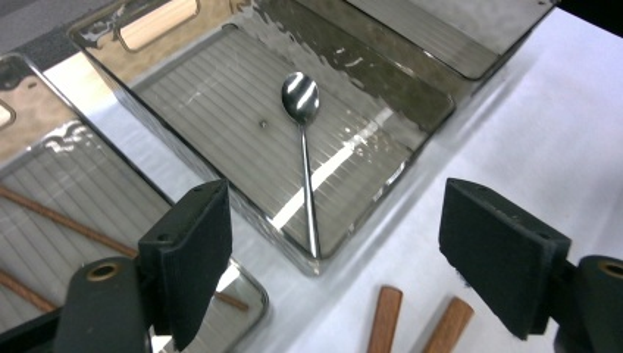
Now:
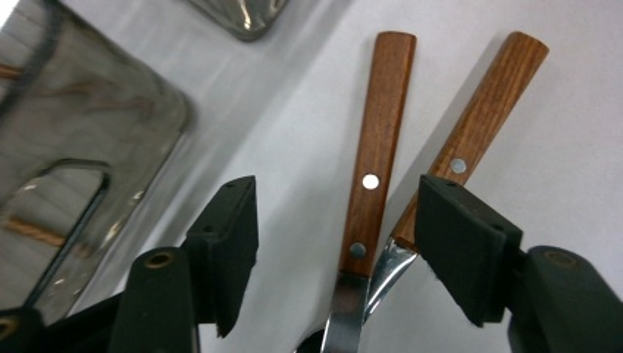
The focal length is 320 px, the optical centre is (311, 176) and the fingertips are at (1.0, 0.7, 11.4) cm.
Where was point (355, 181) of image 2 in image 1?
out of view
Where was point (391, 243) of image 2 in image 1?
out of view
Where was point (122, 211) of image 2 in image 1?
out of view
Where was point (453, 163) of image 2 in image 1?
out of view
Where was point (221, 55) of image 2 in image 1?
[292, 280]
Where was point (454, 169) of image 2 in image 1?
out of view
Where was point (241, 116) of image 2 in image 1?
[299, 321]
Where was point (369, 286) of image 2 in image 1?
out of view
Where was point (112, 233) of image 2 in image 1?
out of view
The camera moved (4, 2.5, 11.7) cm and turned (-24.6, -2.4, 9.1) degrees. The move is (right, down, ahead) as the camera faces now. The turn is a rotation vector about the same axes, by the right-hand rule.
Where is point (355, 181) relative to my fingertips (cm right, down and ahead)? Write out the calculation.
Same point in image 1: out of view, so can't triangulate
Depth by eye ≈ 12.7 cm
Right of the camera = (x − centre x) × depth ÷ focal length = (355 − 311) × 12.7 ÷ 320 = 1.7 cm
Down from the camera = (y − centre y) × depth ÷ focal length = (181 − 176) × 12.7 ÷ 320 = 0.2 cm
From the fingertips = (right, down, depth) − fingertips = (1.7, 0.2, 12.7) − (1.0, 0.7, 11.4) = (0.7, -0.5, 1.3) cm
Between the fingers? maybe
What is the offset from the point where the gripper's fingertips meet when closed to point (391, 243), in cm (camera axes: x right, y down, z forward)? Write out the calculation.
Same point in image 1: out of view, so can't triangulate
Depth by eye ≈ 12.7 cm
Right of the camera = (x − centre x) × depth ÷ focal length = (391 − 311) × 12.7 ÷ 320 = 3.2 cm
Down from the camera = (y − centre y) × depth ÷ focal length = (243 − 176) × 12.7 ÷ 320 = 2.7 cm
From the fingertips = (right, down, depth) − fingertips = (3.2, 2.7, 12.7) − (1.0, 0.7, 11.4) = (2.2, 2.0, 1.3) cm
Between the fingers? no
